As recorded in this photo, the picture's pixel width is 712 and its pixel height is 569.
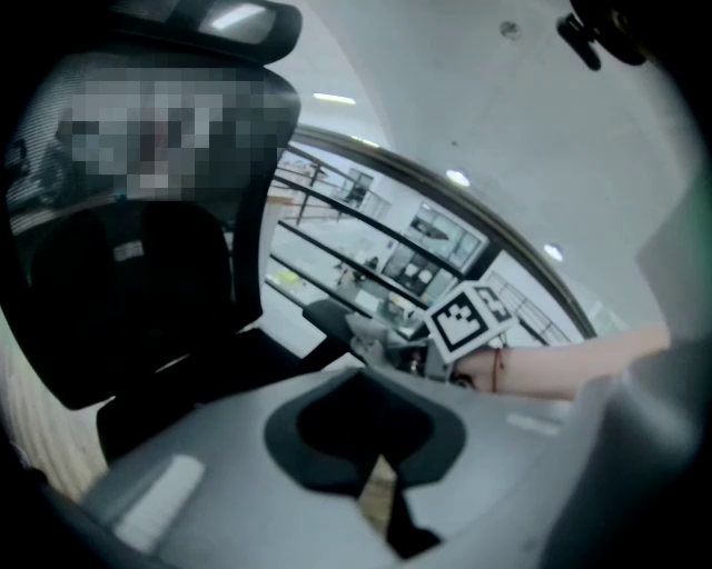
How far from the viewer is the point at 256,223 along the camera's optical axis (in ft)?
0.900

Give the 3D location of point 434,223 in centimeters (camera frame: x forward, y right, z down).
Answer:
(508.9, 256.0, -204.5)

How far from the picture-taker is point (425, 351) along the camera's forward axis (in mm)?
206

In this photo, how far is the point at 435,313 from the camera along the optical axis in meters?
0.186

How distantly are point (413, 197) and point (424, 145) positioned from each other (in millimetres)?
1926

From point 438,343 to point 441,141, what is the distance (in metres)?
4.640

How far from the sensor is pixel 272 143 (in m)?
0.232

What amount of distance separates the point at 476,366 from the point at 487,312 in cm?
6.5

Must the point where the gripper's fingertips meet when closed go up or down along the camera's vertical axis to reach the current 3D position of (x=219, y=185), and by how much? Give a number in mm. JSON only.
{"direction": "up", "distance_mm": 211}

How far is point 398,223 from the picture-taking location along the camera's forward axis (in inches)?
215.59

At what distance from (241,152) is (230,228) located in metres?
0.130

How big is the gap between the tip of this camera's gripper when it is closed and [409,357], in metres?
0.150

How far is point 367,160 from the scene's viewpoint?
0.470 metres

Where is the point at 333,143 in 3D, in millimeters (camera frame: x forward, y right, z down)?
(472, -82, -487)

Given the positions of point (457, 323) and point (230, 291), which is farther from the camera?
point (230, 291)

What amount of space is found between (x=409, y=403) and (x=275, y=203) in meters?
0.564

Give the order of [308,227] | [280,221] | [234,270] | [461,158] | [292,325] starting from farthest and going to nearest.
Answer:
1. [461,158]
2. [308,227]
3. [292,325]
4. [280,221]
5. [234,270]

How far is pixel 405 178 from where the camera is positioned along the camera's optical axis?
1.506 feet

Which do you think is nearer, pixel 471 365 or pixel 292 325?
pixel 471 365

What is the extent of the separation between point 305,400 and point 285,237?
6.097 feet

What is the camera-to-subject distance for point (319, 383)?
0.262 feet

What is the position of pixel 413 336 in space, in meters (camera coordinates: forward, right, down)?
(0.677, 0.239, 0.217)

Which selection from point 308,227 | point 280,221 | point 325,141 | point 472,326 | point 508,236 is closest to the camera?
point 472,326

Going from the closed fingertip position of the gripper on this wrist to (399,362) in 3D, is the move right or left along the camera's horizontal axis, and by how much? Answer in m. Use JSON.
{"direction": "right", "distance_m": 0.061}

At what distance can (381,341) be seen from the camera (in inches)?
11.85

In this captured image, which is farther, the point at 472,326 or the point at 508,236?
the point at 508,236

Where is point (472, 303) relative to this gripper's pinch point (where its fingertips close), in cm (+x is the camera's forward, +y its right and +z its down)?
(4.7, 11.4, -3.4)
